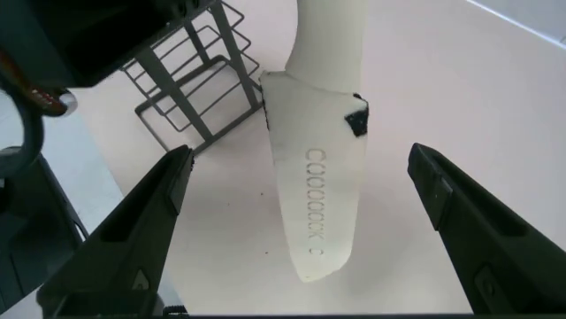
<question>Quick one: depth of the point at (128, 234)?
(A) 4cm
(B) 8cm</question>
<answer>B</answer>
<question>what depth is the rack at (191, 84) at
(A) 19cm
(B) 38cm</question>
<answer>B</answer>
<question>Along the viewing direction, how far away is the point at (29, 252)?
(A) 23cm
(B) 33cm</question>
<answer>B</answer>
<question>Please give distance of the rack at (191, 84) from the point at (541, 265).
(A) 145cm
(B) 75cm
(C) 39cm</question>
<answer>C</answer>
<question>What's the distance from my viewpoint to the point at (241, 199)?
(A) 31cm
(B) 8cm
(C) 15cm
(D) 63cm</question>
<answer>A</answer>
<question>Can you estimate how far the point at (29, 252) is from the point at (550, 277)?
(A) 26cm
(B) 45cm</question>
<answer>B</answer>
